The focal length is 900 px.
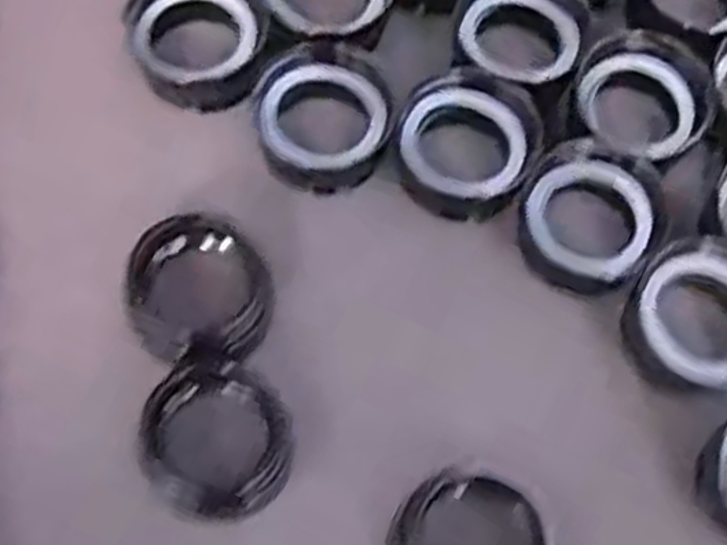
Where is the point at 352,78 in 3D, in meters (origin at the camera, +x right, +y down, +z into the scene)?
(-0.005, -0.089, 0.448)

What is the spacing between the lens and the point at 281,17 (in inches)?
18.29

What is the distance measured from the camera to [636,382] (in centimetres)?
42.6

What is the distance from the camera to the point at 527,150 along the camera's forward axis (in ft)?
1.456

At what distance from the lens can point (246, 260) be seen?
418mm

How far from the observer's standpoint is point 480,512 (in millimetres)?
366

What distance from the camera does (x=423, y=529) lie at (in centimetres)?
37.0

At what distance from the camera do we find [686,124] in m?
0.464

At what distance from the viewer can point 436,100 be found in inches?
17.53

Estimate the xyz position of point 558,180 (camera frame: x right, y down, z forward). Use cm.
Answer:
(9.2, -4.1, 43.8)

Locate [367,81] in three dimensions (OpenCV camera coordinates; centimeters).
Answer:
(0.2, -8.8, 44.6)

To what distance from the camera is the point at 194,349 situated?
41.4 cm

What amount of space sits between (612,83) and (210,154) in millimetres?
205
